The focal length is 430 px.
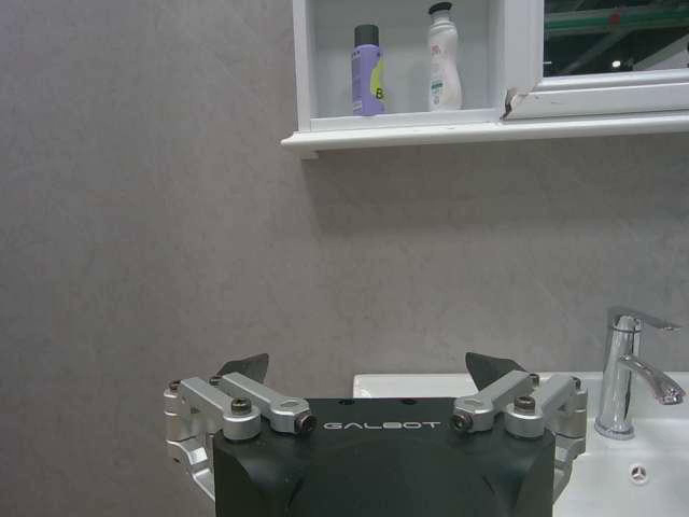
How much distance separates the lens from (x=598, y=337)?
0.66 m

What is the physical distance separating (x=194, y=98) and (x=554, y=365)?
0.73m

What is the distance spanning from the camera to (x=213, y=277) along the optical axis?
0.71 meters

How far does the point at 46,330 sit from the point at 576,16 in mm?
975

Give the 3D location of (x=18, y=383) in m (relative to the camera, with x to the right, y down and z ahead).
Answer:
(-0.601, 0.223, 0.766)

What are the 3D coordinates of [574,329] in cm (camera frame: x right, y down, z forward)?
(36.4, 10.6, 66.6)

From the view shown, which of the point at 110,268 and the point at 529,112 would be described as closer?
the point at 529,112

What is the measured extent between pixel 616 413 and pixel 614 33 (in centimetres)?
52.5

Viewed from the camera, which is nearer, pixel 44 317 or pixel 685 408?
pixel 685 408

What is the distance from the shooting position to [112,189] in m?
0.71

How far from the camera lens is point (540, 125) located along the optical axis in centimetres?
52.7

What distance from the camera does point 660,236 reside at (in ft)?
2.09

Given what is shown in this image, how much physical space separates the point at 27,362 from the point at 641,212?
1.07m

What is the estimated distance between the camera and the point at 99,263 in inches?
28.55

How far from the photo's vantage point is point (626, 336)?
572 millimetres

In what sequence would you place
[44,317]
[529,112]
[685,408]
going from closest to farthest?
[529,112] < [685,408] < [44,317]

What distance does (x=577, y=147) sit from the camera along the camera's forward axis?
0.63 m

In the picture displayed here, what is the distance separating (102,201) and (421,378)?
611mm

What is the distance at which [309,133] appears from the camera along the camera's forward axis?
58.1 centimetres

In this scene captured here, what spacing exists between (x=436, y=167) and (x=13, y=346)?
2.655 feet

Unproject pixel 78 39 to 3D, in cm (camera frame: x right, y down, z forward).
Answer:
(-43.8, -36.5, 68.3)

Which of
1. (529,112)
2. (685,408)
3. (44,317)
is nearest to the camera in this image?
(529,112)

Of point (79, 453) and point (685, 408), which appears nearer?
point (685, 408)
